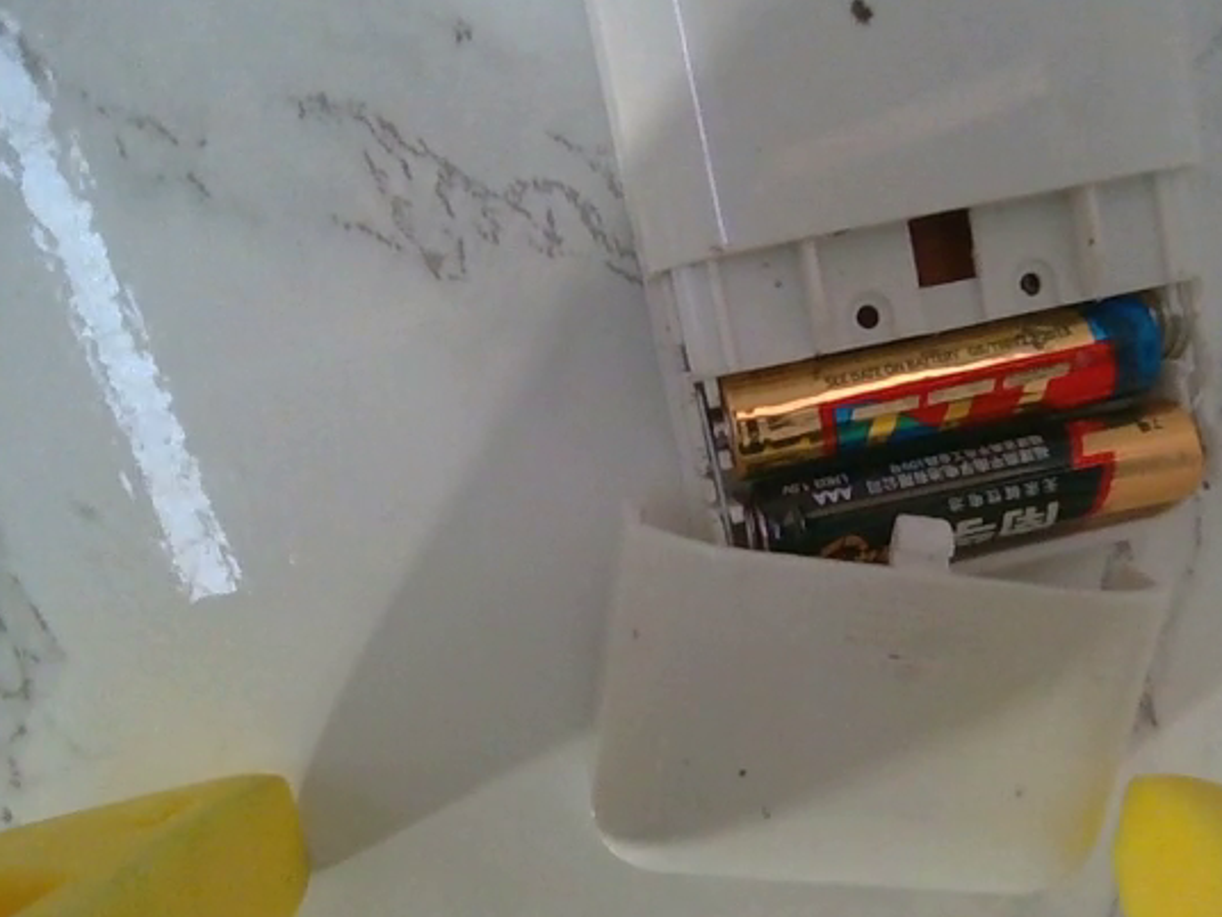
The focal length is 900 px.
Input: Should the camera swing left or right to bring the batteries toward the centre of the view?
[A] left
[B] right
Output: B
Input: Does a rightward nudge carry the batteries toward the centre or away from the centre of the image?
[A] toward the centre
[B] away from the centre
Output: B
